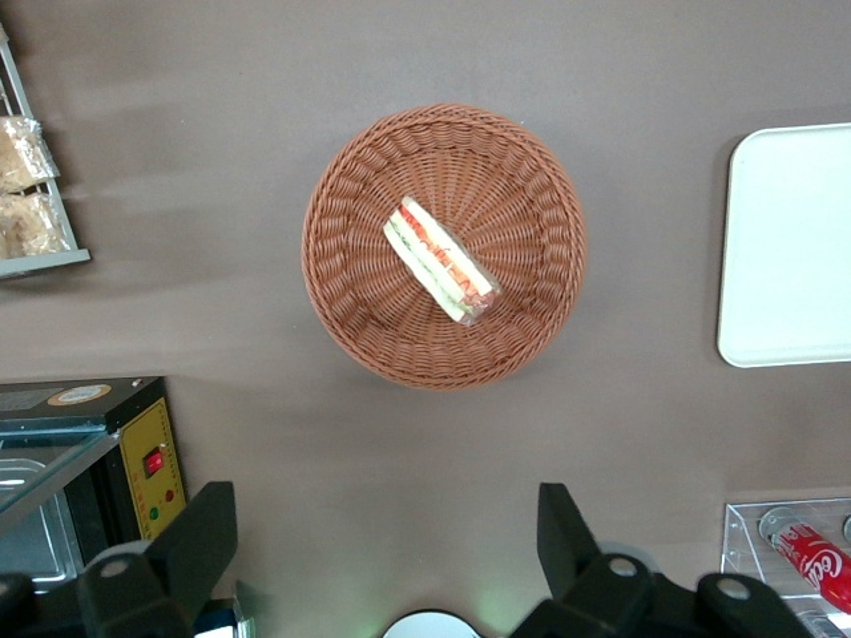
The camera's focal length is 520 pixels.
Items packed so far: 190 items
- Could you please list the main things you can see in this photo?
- Basket, wrapped sandwich, white tray, red-labelled bottle, black-and-yellow appliance, wrapped packages, black grippers
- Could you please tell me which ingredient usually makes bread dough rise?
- Yeast
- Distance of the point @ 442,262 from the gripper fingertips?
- 34.6 centimetres
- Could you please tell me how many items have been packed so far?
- So far, 190 items have been packed.
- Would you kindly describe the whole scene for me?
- A view from above shows a grey surface with a round woven item near the middle and some wrapped food resting in it. A pale tray lies to the right, with a drink in a clear holder below it, while a rack of wrapped packages and a black and yellow appliance are on the left. Black gripper parts reach in from the bottom edge.
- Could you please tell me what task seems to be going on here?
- A robot seems to be handling packaged food, perhaps moving it into or out of a container.
